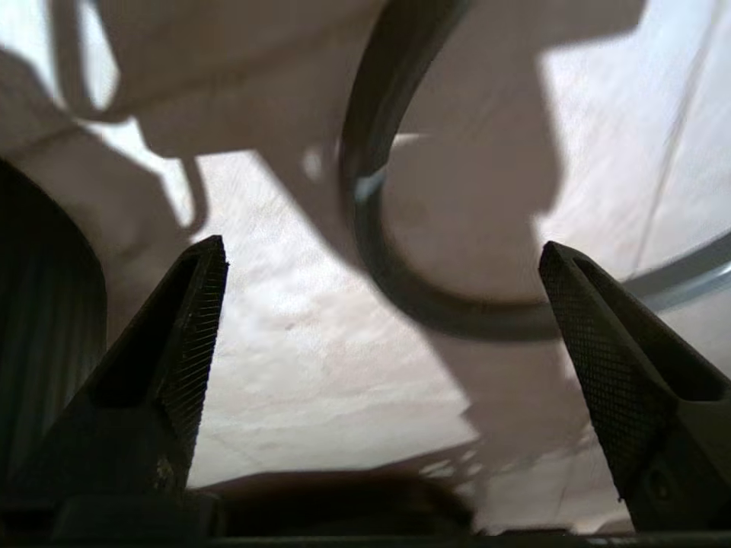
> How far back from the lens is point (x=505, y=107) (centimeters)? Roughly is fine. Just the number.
18
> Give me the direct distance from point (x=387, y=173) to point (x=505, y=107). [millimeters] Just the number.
49
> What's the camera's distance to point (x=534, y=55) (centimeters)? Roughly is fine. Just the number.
16
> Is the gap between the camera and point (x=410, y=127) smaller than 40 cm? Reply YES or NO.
YES
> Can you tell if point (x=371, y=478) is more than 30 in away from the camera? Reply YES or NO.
NO
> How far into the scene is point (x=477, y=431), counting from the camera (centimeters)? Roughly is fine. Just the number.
48
